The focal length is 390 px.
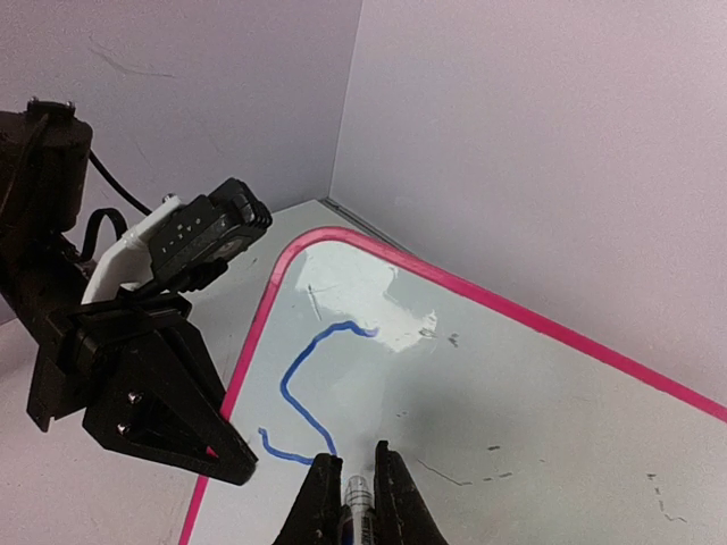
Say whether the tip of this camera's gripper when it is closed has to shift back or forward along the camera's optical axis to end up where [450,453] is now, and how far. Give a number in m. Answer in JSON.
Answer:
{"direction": "forward", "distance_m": 0.047}

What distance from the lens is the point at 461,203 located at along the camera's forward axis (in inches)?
22.29

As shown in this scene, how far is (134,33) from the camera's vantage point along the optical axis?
34.7 centimetres

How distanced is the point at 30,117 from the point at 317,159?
0.577 meters

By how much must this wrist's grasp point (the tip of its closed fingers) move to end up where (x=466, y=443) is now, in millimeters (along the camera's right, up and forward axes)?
(41, -15, 45)

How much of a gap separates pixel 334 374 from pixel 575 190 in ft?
1.393

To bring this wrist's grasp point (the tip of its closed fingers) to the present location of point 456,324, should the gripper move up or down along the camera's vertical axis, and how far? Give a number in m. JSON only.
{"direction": "up", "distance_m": 0.032}

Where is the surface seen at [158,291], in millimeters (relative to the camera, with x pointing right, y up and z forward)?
(-95, -9, 172)

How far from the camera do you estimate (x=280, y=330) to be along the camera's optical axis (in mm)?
161

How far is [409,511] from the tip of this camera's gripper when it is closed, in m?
0.032

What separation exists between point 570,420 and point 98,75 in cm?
52.3

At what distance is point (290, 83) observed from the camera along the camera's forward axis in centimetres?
55.5

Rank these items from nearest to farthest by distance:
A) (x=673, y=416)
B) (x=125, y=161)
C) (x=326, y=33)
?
1. (x=673, y=416)
2. (x=125, y=161)
3. (x=326, y=33)

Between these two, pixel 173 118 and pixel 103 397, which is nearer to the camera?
pixel 103 397

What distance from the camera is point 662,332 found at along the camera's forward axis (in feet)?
1.304

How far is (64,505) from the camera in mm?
241

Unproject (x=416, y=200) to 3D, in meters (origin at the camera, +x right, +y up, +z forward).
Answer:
(0.099, 0.119, 0.627)

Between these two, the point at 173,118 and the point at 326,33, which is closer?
the point at 173,118

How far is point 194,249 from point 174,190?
0.428m

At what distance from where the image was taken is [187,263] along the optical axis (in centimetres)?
15.1

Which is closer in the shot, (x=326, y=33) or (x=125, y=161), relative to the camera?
(x=125, y=161)

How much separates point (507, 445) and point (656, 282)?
40.8 cm

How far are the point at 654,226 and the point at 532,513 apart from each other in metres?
0.401

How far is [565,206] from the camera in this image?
451 mm

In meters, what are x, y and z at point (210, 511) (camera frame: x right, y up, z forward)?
(-0.076, -0.126, 0.171)

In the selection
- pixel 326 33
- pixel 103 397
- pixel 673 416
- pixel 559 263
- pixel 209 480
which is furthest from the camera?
pixel 326 33

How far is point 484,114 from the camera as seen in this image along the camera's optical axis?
0.484m
